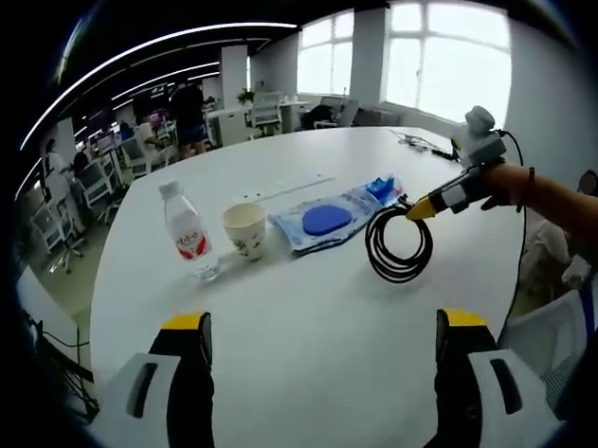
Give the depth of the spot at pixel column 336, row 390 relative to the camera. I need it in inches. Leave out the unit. 6.7
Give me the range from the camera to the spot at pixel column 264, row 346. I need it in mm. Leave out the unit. 222
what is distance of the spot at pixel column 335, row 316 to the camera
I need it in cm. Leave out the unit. 25.2
